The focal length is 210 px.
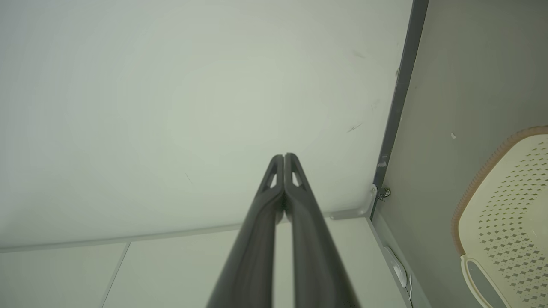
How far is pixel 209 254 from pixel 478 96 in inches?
39.72

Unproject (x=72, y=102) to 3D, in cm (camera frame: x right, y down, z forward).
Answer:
(-58.9, -14.8, 60.0)

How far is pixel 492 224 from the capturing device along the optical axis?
37.0 cm

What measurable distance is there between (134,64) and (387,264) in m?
1.099

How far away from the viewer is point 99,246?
0.940 metres

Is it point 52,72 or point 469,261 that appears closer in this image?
point 469,261

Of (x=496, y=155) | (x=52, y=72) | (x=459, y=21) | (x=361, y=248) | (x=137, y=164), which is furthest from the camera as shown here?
(x=361, y=248)

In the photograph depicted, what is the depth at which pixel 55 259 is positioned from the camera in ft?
2.925

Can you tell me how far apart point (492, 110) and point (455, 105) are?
9.4 cm

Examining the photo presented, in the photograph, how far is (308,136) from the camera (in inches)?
29.96

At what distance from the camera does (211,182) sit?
84.7 cm

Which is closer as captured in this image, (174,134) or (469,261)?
(469,261)

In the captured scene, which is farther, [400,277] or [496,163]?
[400,277]

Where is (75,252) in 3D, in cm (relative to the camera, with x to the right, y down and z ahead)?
(-89.8, 44.9, 91.7)

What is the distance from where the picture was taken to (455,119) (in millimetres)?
516

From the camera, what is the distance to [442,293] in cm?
63.7

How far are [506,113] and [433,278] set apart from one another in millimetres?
571

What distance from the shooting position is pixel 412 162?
0.710m

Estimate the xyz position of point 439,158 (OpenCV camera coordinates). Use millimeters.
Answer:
(467, 16, 586)

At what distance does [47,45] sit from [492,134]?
106.5 centimetres

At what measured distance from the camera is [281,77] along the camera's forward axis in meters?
0.626

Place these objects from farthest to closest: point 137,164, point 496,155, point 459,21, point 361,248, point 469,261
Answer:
point 361,248, point 137,164, point 459,21, point 469,261, point 496,155

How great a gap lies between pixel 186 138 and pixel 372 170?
0.746 m
